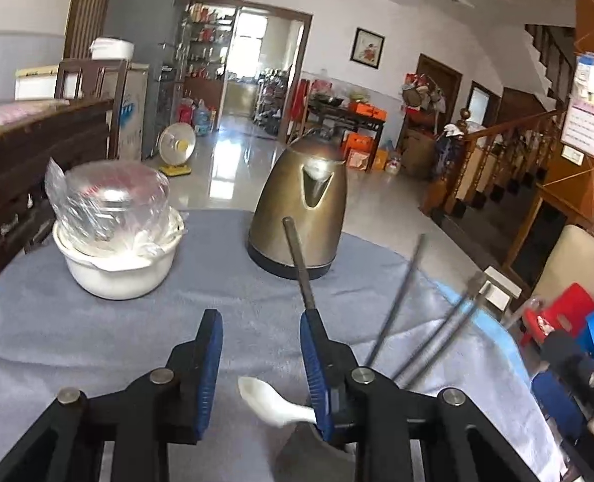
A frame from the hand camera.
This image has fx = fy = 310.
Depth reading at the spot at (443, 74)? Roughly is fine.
417 centimeters
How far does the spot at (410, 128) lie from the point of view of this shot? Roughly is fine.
457 centimeters
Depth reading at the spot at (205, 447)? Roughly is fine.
23 centimeters
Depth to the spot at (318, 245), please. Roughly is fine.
49 centimeters
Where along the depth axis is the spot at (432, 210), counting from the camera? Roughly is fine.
306 centimeters
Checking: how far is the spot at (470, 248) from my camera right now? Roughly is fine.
242 centimeters
